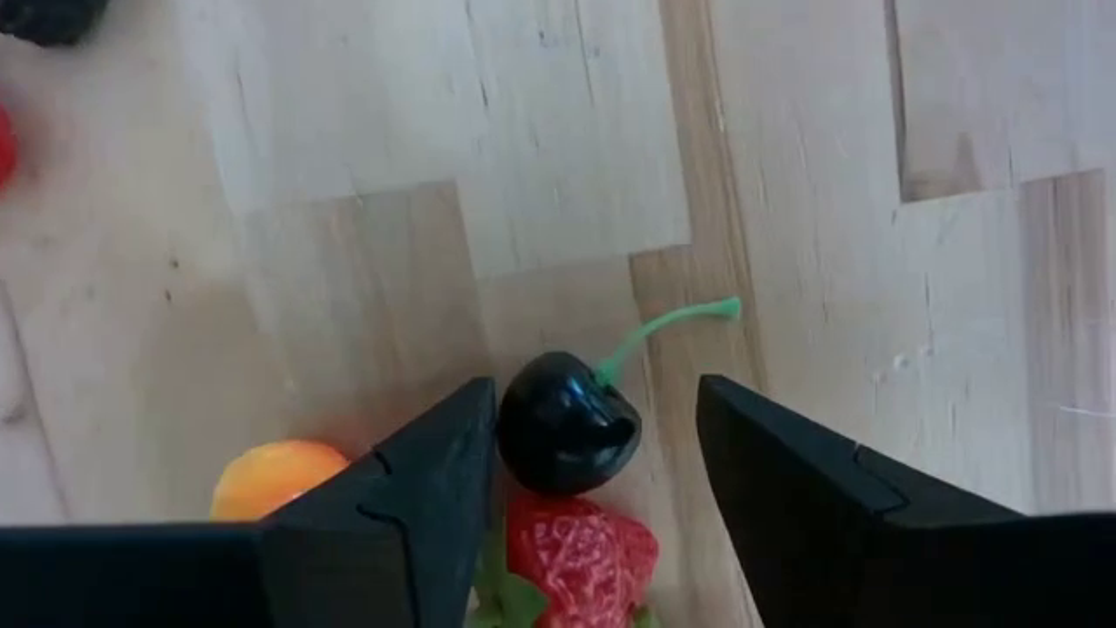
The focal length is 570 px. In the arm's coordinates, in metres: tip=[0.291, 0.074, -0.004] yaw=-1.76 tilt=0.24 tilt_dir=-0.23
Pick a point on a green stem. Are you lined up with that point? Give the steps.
Green stem: at (665, 321)
Where the gripper would land: (610, 410)
Error right in the picture ≈ 0.012 m
Error up in the picture ≈ 0.016 m
Picture right, in the arm's axes = (cos(yaw), sin(yaw)) = (cos(-1.76), sin(-1.76)) = (-0.188, -0.982)
Picture up, in the arm's axes = (-sin(yaw), cos(yaw)) = (0.982, -0.188)
Move = error right × picture right + error up × picture up = 0.012 × (-0.188, -0.982) + 0.016 × (0.982, -0.188) = (0.013, -0.015) m
New position = tip + move = (0.291, 0.074) + (0.013, -0.015) = (0.304, 0.059) m
Length of the move = √(0.013² + (-0.015)²) = 0.01985 m
Lined up (within 0.02 m)? 0.01985 < 0.02, so yes
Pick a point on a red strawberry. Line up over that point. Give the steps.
Red strawberry: at (585, 541)
Where the gripper would land: (610, 410)
Error right in the picture ≈ -0.005 m
Error up in the picture ≈ -0.023 m
Picture right, in the arm's axes = (cos(yaw), sin(yaw)) = (cos(-1.76), sin(-1.76)) = (-0.188, -0.982)
Picture up, in the arm's axes = (-sin(yaw), cos(yaw)) = (0.982, -0.188)
Move = error right × picture right + error up × picture up = -0.005 × (-0.188, -0.982) + (-0.023) × (0.982, -0.188) = (-0.022, 0.009) m
New position = tip + move = (0.291, 0.074) + (-0.022, 0.009) = (0.269, 0.083) m
Length of the move = √((-0.022)² + 0.009²) = 0.024 m
Lined up before the move (within 0.02 m)? 0.024 ≥ 0.02, so no
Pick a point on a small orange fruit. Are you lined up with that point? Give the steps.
Small orange fruit: at (278, 475)
Where the gripper would land: (610, 410)
Error right in the picture ≈ -0.060 m
Error up in the picture ≈ -0.010 m
Picture right, in the arm's axes = (cos(yaw), sin(yaw)) = (cos(-1.76), sin(-1.76)) = (-0.188, -0.982)
Picture up, in the arm's axes = (-sin(yaw), cos(yaw)) = (0.982, -0.188)
Move = error right × picture right + error up × picture up = -0.060 × (-0.188, -0.982) + (-0.010) × (0.982, -0.188) = (0.001, 0.061) m
New position = tip + move = (0.291, 0.074) + (0.001, 0.061) = (0.292, 0.135) m
Length of the move = √(0.001² + 0.061²) = 0.061 m
Lined up (within 0.02 m)? 0.061 ≥ 0.02, so no
